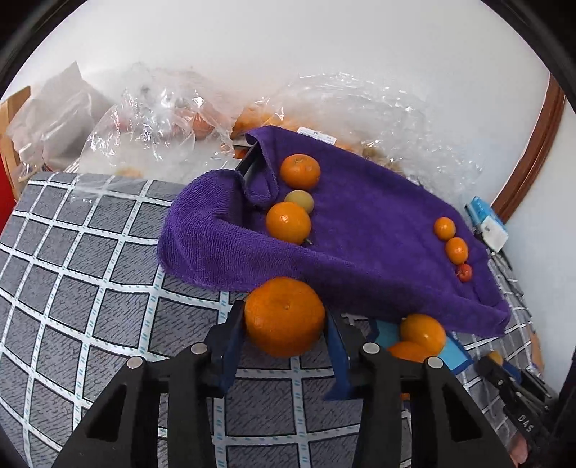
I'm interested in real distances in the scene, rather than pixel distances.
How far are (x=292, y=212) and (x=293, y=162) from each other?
8.1 cm

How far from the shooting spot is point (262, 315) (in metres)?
0.10

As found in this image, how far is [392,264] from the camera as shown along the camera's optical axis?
0.614 feet

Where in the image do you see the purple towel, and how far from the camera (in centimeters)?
[360, 230], 20.6 centimeters

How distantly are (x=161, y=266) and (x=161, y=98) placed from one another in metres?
0.21

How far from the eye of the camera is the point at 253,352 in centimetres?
11.4

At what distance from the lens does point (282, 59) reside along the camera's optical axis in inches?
10.87

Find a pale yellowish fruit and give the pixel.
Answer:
[300,201]

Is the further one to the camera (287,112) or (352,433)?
(287,112)

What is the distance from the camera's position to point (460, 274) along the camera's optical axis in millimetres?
205

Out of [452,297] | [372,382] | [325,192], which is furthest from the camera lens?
[325,192]

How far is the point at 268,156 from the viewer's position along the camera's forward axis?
0.20 m

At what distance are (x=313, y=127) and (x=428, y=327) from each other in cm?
29.7

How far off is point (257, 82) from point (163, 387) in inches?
16.70

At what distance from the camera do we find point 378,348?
0.245ft

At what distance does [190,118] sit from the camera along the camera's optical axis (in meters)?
0.20

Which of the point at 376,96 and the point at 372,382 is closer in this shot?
the point at 372,382

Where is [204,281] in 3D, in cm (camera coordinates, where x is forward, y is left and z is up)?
(12.5, 4.8, -1.9)

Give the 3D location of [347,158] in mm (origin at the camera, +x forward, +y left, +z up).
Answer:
(265, -82, 119)

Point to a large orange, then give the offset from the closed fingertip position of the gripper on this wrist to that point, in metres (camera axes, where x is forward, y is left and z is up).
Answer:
(284, 316), offset (-0.033, 0.000, 0.004)
